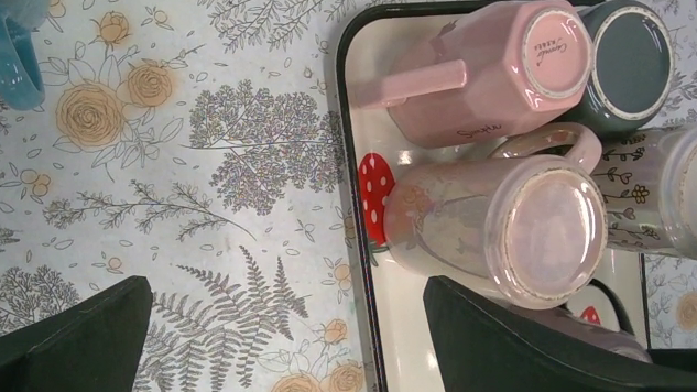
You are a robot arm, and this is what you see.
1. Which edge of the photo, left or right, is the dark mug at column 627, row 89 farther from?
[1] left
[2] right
1
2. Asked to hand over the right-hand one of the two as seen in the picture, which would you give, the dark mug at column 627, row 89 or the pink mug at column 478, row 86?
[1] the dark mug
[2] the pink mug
1
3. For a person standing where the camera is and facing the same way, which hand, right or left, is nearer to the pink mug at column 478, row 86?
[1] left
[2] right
2
